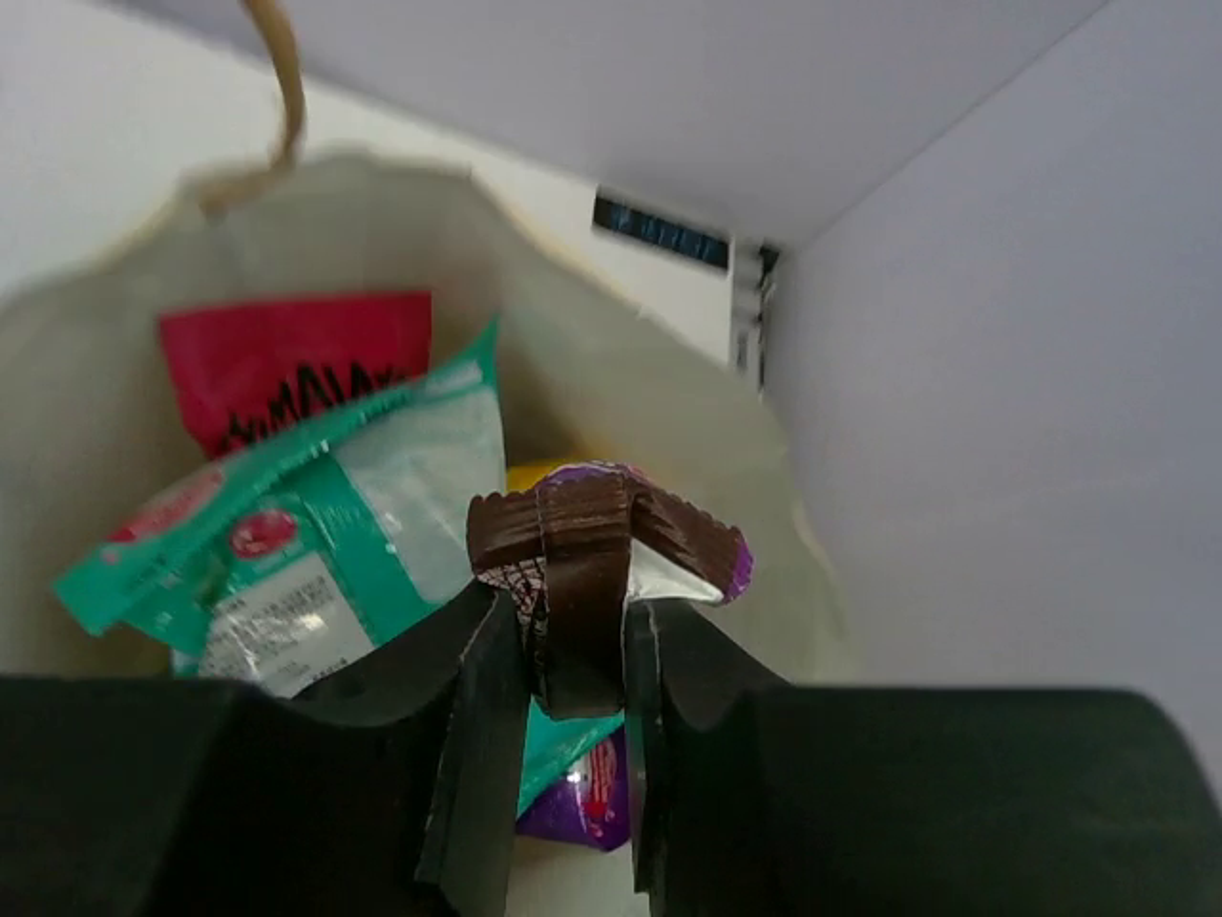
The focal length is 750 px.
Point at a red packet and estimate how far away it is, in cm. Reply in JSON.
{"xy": [289, 365], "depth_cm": 21.3}
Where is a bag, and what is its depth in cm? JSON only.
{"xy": [640, 325], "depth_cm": 21.4}
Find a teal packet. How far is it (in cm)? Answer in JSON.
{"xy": [316, 545], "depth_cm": 20.1}
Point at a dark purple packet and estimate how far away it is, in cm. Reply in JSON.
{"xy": [594, 541], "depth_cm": 11.6}
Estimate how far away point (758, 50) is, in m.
0.420
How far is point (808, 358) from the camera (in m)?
0.551
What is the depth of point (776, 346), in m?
0.595
